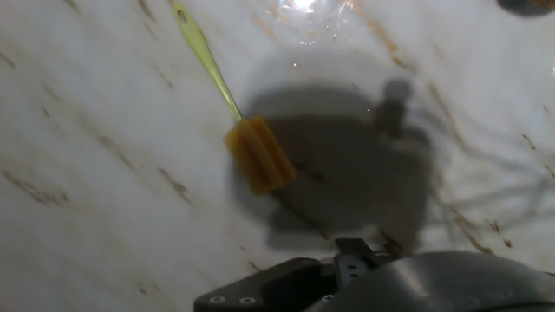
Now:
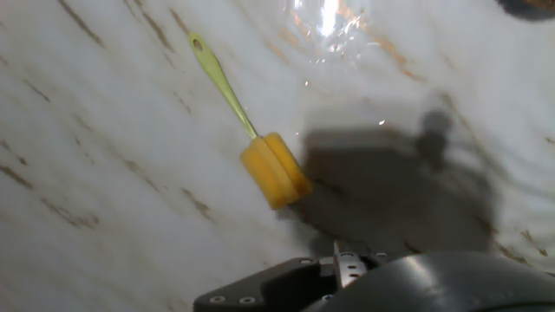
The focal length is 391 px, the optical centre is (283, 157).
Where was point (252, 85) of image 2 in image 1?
[239, 63]
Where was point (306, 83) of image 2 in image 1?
[294, 65]
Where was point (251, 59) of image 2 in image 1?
[239, 35]
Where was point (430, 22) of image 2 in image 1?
[424, 10]
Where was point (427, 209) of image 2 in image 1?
[406, 196]
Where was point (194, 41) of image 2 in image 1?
[178, 11]
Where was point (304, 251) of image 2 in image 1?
[283, 236]
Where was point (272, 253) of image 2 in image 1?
[251, 235]
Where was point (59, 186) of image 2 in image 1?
[24, 160]
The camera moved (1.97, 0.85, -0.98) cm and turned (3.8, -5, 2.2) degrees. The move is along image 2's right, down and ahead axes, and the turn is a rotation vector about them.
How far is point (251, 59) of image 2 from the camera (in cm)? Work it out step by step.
Same point in image 1: (239, 35)
Lens distortion: small
Corrected for the turn = (239, 35) rotated by (-3.8, 5, -2.2) degrees = (270, 65)
Disparity in x = 270 - 251 = 19 px
Pixels from centre = 270 - 283 = -13 px
Depth = (focal length * move right - pixels from centre * move ahead) / disparity = (391 * 1.97 - (-13) * (-0.98)) / 19 = (770.27 - 12.74) / 19 = 757.53 / 19 = 39.9 cm
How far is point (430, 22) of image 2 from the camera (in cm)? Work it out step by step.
Same point in image 1: (424, 10)
Lens distortion: small
Corrected for the turn = (424, 10) rotated by (-3.8, 5, -2.2) degrees = (455, 28)
Disparity in x = 455 - 430 = 25 px
Pixels from centre = 455 - 283 = 172 px
Depth = (focal length * move right - pixels from centre * move ahead) / disparity = (391 * 1.97 - 172 * (-0.98)) / 25 = (770.27 - (-168.56)) / 25 = 938.83 / 25 = 37.6 cm
